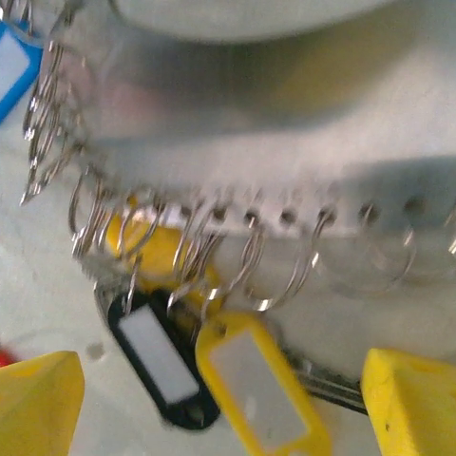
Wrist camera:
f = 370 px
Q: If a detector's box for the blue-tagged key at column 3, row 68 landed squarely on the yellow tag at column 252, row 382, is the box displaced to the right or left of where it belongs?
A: right
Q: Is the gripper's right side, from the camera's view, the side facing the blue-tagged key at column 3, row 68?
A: no
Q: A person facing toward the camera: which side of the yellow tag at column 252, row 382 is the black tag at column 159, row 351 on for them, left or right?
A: right
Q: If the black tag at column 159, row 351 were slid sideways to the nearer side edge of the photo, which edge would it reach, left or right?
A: left
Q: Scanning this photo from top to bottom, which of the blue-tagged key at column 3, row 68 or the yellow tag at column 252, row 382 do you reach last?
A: the yellow tag
